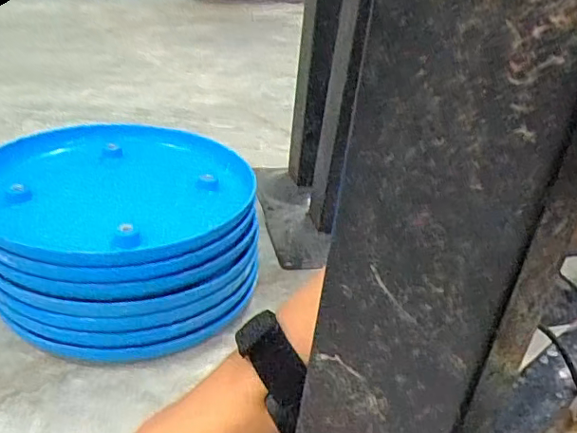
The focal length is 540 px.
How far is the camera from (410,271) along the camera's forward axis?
0.154 m

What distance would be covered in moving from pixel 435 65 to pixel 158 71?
143.6 centimetres

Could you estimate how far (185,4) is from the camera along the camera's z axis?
8.116 ft

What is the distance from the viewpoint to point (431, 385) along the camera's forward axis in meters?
0.159

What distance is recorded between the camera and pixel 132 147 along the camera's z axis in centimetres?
68.5

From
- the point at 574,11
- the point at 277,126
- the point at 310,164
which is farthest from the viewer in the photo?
the point at 277,126

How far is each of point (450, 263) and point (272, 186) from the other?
0.774 meters

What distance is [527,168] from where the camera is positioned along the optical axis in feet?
0.399

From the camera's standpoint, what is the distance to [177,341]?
1.781 ft

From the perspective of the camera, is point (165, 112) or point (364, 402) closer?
point (364, 402)

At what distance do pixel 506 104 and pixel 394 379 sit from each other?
3.61 inches

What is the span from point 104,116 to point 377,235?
112.2 cm

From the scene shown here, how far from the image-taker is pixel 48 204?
560 mm

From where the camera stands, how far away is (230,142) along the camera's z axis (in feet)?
3.650

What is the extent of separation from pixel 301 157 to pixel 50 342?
49.7 centimetres

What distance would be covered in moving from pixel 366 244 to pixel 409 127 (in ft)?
0.131

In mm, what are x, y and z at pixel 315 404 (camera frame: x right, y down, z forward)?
(10, 71, 205)

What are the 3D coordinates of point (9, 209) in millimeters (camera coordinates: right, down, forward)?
(-275, -7, 541)

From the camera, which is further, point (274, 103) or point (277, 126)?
point (274, 103)

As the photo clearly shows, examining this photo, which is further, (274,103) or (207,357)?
(274,103)

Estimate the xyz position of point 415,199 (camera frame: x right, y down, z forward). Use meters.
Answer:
(0.035, -0.005, 0.147)

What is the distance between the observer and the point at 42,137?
660mm

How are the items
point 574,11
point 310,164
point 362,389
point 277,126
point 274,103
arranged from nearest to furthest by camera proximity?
point 574,11 < point 362,389 < point 310,164 < point 277,126 < point 274,103
